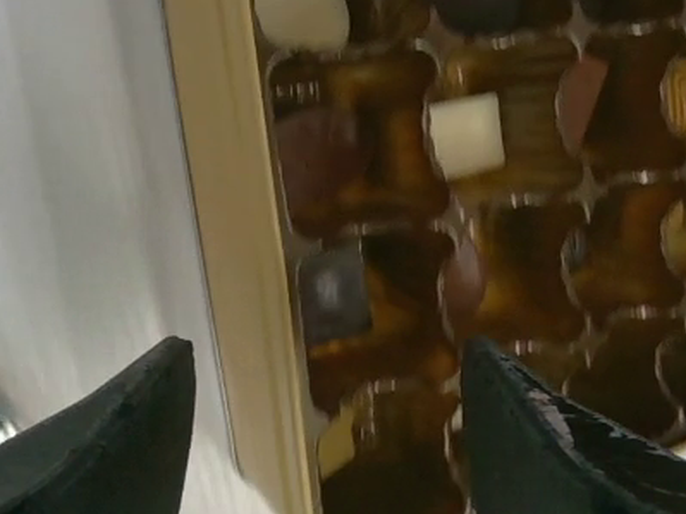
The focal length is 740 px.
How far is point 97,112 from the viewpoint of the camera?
19.4cm

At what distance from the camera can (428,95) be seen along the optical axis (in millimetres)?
196

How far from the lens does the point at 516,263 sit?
22.4cm

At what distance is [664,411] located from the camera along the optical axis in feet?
0.812

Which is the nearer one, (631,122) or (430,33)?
(430,33)

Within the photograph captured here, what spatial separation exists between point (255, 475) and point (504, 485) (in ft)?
0.385

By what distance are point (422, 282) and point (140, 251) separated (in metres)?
0.078

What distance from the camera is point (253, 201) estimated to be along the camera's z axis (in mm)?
168

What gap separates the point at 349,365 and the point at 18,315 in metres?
0.088

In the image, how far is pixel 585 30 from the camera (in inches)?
8.06

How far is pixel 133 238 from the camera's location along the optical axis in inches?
8.01

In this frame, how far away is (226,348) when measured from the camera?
8.36 inches

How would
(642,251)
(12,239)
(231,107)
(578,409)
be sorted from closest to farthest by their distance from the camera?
(578,409) < (231,107) < (12,239) < (642,251)

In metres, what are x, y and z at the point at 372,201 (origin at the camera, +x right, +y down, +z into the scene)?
(0.008, -0.015, 0.198)

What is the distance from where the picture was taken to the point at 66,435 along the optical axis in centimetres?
9.3

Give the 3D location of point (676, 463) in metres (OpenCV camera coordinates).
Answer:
(0.039, 0.024, 0.086)

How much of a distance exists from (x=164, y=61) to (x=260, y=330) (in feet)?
0.259

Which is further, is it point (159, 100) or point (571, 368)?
point (571, 368)

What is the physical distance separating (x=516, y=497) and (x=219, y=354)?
0.133 meters

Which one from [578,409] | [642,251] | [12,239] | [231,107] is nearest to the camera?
[578,409]

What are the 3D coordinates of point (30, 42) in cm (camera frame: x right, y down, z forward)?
(-7.8, -5.4, 18.4)

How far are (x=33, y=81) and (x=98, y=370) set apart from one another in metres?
0.079

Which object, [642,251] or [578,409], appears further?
[642,251]
